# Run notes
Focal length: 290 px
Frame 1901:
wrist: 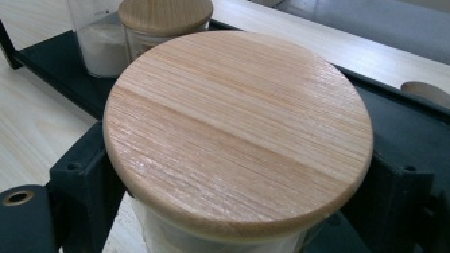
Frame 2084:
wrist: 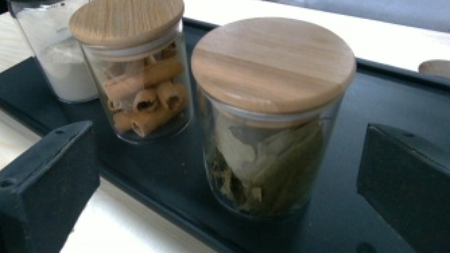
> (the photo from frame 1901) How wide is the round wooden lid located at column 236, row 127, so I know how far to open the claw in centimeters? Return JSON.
{"answer_cm": 5.4}
